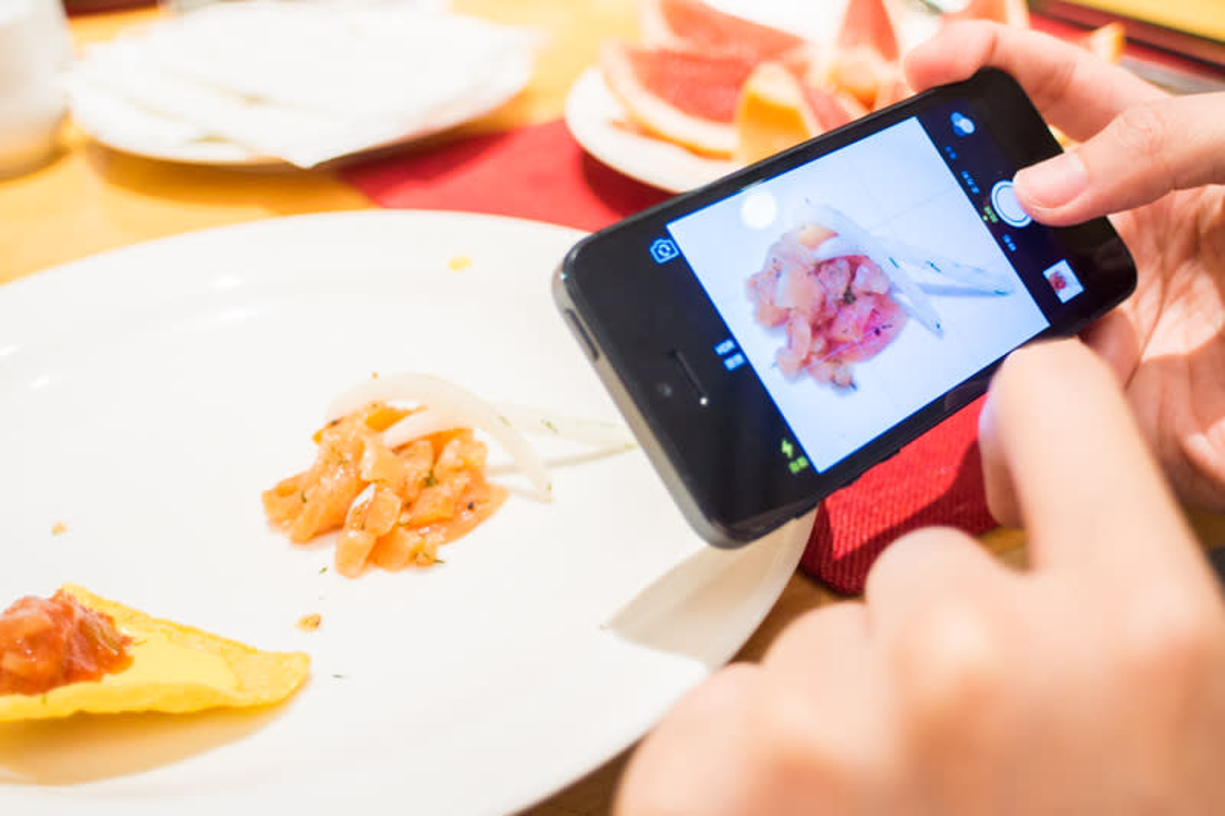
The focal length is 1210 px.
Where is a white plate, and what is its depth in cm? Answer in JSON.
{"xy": [221, 150], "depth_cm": 44.6}
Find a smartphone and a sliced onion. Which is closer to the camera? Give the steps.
Smartphone: pixel (833, 303), depth ≈ 29.6 cm
Sliced onion: pixel (443, 417), depth ≈ 33.2 cm
Comparison: 29.6 < 33.2
Answer: smartphone
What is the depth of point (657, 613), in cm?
27.4
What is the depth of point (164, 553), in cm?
31.0
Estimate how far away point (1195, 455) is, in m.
0.343
